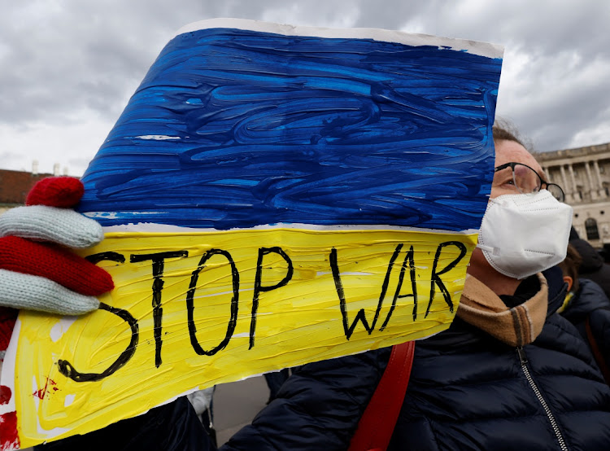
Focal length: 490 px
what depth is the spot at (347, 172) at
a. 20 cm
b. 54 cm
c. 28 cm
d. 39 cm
b
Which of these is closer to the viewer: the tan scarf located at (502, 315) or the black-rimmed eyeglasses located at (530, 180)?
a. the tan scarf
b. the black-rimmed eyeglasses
a
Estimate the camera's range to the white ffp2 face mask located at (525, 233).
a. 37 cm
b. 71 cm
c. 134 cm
b
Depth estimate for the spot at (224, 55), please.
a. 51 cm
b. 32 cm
a
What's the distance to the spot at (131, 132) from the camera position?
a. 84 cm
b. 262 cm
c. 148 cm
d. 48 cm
d
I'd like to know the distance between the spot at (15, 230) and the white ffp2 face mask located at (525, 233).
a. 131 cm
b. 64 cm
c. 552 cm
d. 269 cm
b
